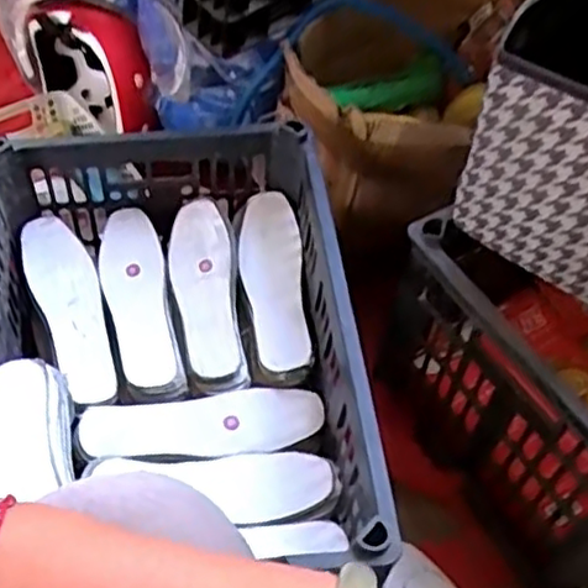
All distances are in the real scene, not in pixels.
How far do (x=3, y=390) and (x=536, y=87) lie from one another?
0.498 m

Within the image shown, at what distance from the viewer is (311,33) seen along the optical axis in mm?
982

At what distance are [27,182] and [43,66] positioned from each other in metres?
0.417

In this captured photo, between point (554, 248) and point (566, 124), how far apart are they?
115mm

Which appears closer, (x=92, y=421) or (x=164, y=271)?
(x=92, y=421)

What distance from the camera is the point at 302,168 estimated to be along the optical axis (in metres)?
0.847

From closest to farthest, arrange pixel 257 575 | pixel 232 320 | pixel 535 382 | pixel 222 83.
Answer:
pixel 257 575 → pixel 535 382 → pixel 232 320 → pixel 222 83

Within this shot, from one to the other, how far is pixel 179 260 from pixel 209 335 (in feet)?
0.391

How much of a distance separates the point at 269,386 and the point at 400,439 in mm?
204

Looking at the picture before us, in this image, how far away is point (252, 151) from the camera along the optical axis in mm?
862

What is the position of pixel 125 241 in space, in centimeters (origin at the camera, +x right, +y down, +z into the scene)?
(-18.9, -5.6, 86.3)

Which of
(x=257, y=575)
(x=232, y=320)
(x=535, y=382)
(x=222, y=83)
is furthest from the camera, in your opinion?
(x=222, y=83)

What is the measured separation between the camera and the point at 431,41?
108.8cm

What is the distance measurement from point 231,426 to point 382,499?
0.204 metres

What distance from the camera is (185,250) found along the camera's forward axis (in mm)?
868

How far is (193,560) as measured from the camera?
280 millimetres

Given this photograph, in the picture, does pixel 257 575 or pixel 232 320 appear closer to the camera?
pixel 257 575

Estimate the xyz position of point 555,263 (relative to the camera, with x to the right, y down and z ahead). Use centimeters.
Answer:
(22.1, -2.1, 71.8)

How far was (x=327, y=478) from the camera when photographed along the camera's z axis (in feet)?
2.294

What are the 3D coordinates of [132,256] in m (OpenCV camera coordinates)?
(-0.179, -0.040, 0.857)

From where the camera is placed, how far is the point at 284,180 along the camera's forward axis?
2.904ft

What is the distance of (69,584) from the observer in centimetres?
26.4
